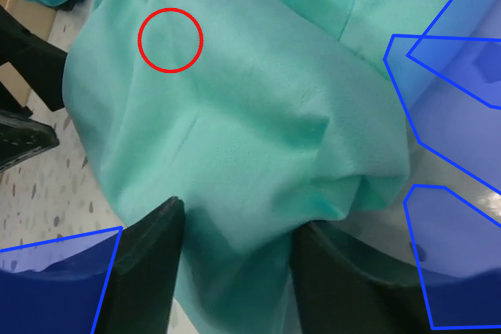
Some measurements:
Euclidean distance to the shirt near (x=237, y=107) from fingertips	1.7 inches
